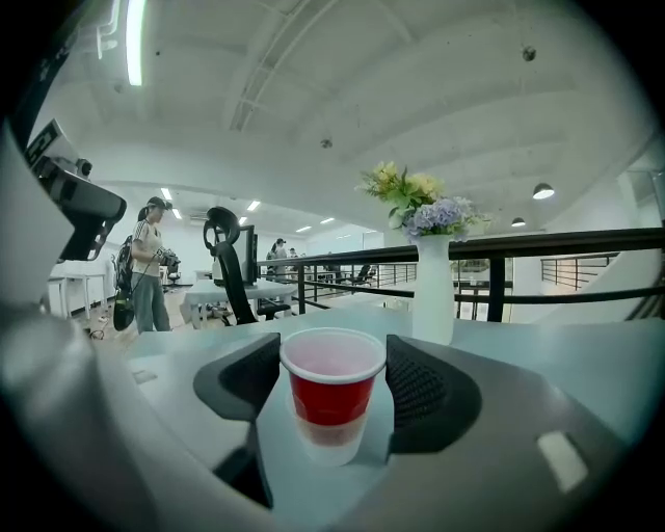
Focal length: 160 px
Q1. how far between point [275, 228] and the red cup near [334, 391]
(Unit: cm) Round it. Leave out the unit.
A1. 650

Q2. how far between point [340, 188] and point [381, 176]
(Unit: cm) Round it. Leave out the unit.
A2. 400

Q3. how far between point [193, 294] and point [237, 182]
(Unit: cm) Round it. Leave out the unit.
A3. 246

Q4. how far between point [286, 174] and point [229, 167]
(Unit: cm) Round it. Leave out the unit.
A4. 115

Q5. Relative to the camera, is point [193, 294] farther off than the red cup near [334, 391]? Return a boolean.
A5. true

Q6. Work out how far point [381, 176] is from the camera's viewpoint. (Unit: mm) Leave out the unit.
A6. 297

